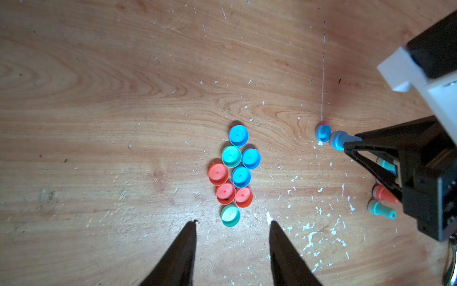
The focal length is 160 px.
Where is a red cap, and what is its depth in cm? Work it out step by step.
Pixel: (218, 172)
Opposite edges: (215, 163), (221, 184)
Size in pixels = sqrt((221 - 215)^2 + (184 - 163)^2) = 22 px
Actual size ≈ 2.8 cm
Depth = focal length * actual size / size in pixels = 160 * 2.8 / 22 = 20.4 cm
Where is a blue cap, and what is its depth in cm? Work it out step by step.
Pixel: (240, 174)
Opposite edges: (238, 166), (244, 187)
Size in pixels = sqrt((244 - 238)^2 + (187 - 166)^2) = 22 px
Actual size ≈ 3.0 cm
Depth = focal length * actual size / size in pixels = 160 * 3.0 / 22 = 21.8 cm
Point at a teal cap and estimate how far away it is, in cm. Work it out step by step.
Pixel: (230, 215)
Opposite edges: (221, 219), (239, 211)
Size in pixels = sqrt((239 - 221)^2 + (219 - 211)^2) = 20 px
Actual size ≈ 2.6 cm
Depth = focal length * actual size / size in pixels = 160 * 2.6 / 20 = 20.8 cm
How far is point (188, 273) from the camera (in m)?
0.08
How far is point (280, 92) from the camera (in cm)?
22.9
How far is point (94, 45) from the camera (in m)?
0.16
